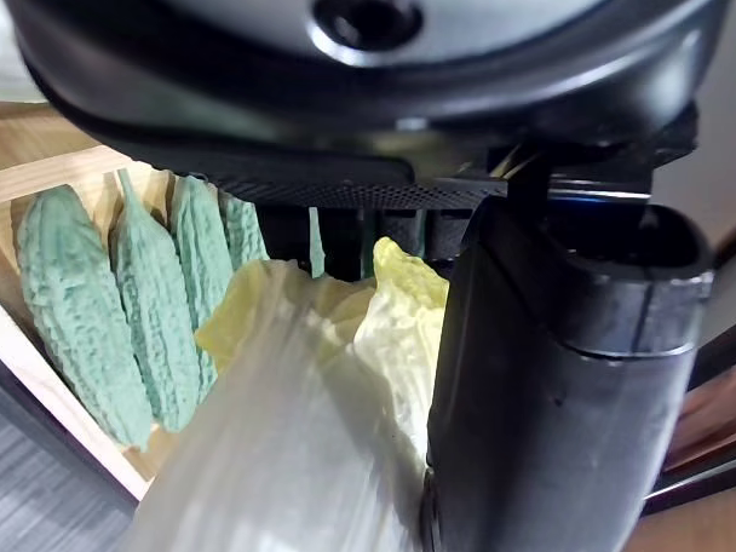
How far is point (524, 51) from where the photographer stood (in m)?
0.040

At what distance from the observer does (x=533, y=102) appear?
0.141 feet

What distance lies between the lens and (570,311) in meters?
0.041

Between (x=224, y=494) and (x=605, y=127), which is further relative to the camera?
(x=224, y=494)

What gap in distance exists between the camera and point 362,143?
50mm

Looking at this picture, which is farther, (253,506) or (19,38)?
(253,506)

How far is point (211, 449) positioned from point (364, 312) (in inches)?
1.95

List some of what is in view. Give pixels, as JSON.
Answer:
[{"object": "cabbage", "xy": [314, 412]}]

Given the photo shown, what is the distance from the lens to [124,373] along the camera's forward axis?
330 mm

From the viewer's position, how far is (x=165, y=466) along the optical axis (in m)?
0.086

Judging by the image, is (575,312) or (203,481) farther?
(203,481)

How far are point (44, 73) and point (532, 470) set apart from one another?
0.084 meters

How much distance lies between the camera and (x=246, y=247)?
1.174 feet

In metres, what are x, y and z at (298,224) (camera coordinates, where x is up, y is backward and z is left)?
(0.016, -0.120, 0.023)

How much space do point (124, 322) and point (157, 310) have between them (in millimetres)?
28

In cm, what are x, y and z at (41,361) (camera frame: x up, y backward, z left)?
(-6.0, -26.2, 22.8)

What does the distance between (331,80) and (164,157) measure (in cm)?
3.2

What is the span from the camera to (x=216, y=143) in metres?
0.054
